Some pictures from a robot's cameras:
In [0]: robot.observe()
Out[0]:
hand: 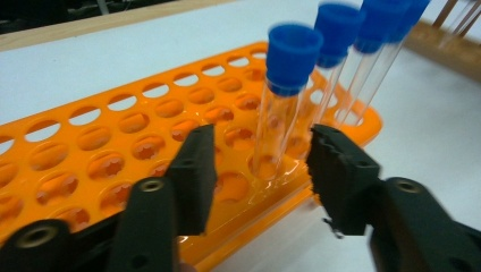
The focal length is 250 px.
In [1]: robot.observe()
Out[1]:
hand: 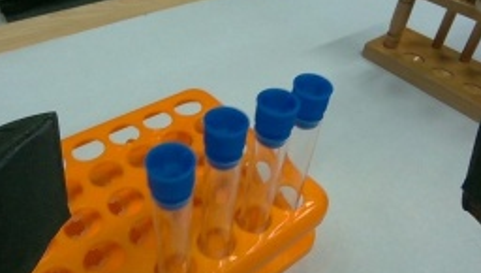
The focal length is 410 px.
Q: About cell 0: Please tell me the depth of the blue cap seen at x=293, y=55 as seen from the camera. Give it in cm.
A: 6.7 centimetres or so.
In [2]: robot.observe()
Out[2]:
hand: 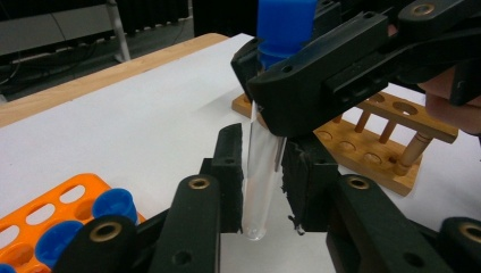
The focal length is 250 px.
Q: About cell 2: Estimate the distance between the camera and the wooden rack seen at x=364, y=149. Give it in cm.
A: Somewhere near 29.4 centimetres.
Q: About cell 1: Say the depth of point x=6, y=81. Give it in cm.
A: The depth is 34.1 centimetres.
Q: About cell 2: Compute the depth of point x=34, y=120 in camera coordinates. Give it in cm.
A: Somewhere near 32.1 centimetres.
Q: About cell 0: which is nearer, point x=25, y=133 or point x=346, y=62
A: That's point x=346, y=62.
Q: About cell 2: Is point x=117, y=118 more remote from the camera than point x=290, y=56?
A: yes
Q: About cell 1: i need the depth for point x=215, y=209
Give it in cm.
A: Roughly 16.9 centimetres from the viewpoint.
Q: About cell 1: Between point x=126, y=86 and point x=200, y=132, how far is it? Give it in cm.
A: It's about 12.7 centimetres.
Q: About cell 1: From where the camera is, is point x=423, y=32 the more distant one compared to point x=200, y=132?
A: yes
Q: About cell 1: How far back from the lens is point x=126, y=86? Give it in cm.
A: About 34.9 centimetres from the camera.
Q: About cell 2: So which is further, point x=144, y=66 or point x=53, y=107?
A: Point x=144, y=66 is deeper.
